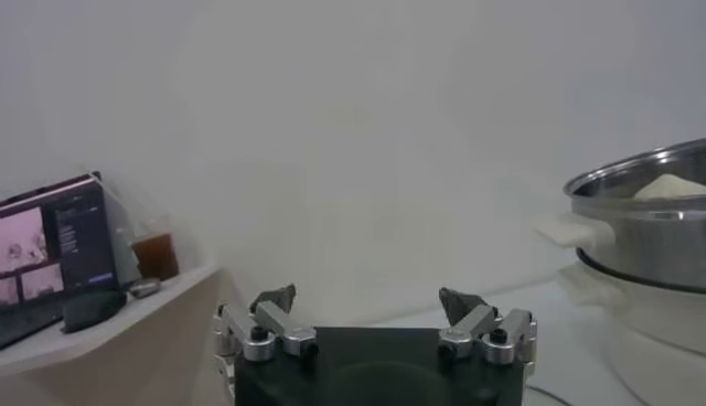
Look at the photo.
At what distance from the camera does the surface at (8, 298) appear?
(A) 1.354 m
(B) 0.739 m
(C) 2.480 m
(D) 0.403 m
B
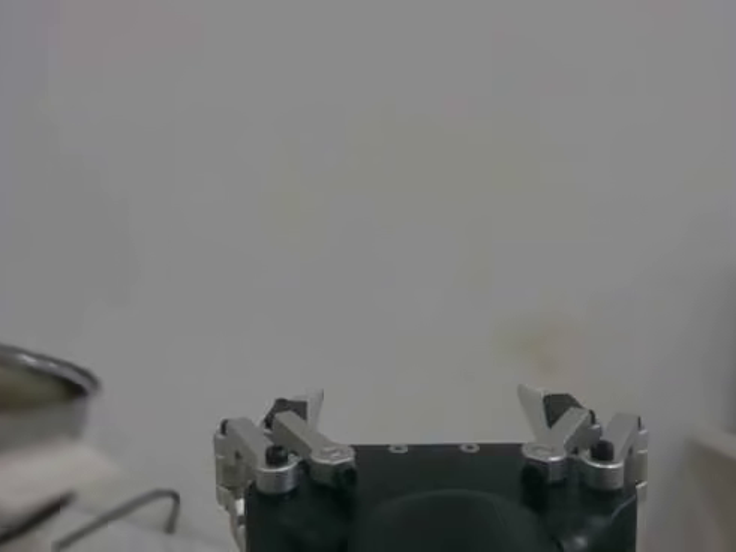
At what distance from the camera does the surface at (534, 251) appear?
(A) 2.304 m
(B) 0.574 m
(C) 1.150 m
B
